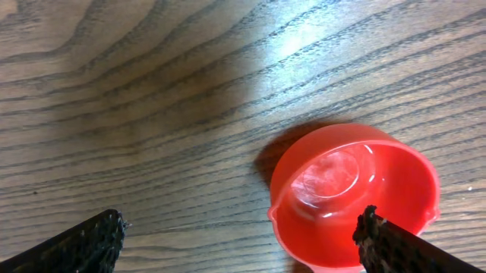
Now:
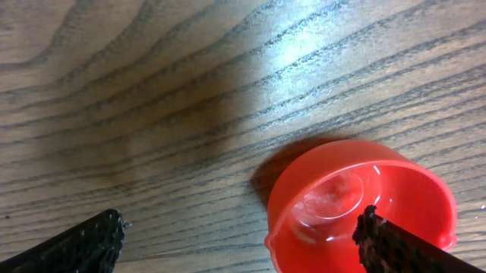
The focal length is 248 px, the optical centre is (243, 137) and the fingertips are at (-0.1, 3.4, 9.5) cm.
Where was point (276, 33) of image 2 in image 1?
[280, 25]
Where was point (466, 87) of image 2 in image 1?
[456, 76]
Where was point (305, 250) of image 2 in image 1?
[305, 226]
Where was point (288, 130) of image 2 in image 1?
[290, 115]
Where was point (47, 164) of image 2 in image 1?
[70, 145]
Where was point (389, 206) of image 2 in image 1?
[382, 185]
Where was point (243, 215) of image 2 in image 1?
[247, 194]
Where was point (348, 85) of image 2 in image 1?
[345, 73]
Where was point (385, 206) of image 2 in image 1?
[378, 186]
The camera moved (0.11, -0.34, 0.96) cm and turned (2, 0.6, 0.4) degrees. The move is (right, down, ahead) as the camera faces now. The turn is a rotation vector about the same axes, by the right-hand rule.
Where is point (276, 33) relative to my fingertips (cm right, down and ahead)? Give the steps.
Match in image 1: (280, 25)
Lens distortion: small
Without the rotation = (280, 25) rotated by (-2, -0.6, -0.4) degrees = (276, 35)
Disparity in y = 35 - 33 = 2 px, too small to triangulate
Depth: about 9.6 cm
Right of the camera = (x - centre x) * depth / focal length = (276 - 243) * 9.6 / 248 = 1.3 cm
Down from the camera = (y - centre y) * depth / focal length = (33 - 137) * 9.6 / 248 = -4.0 cm
Offset = (right, down, depth) - fingertips = (1.3, -4.0, 9.6) - (-0.1, 3.4, 9.5) = (1.4, -7.4, 0.1) cm
Between the fingers? no
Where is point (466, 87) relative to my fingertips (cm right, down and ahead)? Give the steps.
Match in image 1: (456, 76)
Lens distortion: small
Without the rotation = (456, 76) rotated by (-2, -0.6, -0.4) degrees = (449, 84)
Disparity in x = 449 - 466 = -17 px
Pixels from centre = 449 - 243 = 206 px
Depth = (focal length * move right - pixels from centre * move ahead) / disparity = (248 * 0.11 - 206 * 0.96) / (-17) = (27.28 - 197.76) / (-17) = -170.48 / (-17) = 10.0 cm
Right of the camera = (x - centre x) * depth / focal length = (466 - 243) * 10.0 / 248 = 9.0 cm
Down from the camera = (y - centre y) * depth / focal length = (87 - 137) * 10.0 / 248 = -2.0 cm
Offset = (right, down, depth) - fingertips = (9.0, -2.0, 10.0) - (-0.1, 3.4, 9.5) = (9.1, -5.4, 0.5) cm
Between the fingers? no
